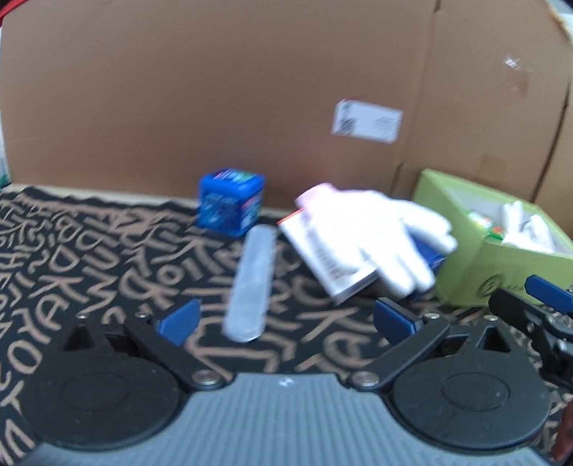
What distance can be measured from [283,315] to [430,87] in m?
0.309

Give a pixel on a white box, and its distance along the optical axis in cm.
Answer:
(321, 259), 24.6 cm

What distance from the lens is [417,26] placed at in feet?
0.721

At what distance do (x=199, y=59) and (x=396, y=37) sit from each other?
224mm

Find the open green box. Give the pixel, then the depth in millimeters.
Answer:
[467,274], 218 millimeters

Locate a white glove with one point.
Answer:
(376, 230)

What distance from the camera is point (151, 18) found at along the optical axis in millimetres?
206

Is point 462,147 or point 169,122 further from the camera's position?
point 462,147

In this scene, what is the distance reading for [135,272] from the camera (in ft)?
0.704

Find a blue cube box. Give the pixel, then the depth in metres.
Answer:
(232, 201), 0.266 metres

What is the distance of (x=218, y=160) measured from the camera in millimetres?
316

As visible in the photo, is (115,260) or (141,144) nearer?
(115,260)

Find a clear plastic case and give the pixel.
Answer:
[252,285]

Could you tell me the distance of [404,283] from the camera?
21.1cm

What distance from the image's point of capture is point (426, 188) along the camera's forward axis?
0.312 metres

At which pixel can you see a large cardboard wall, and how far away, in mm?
(248, 87), 268 mm

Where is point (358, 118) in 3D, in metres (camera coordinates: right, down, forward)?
(0.084, -0.135, 0.292)

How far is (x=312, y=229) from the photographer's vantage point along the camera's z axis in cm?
26.1

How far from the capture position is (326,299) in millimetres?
234

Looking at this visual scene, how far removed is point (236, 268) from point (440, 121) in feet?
1.009

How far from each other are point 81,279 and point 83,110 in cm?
23.1

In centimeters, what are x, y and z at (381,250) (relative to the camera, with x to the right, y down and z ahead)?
(8.5, 1.5, 23.3)

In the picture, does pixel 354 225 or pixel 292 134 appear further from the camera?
pixel 292 134
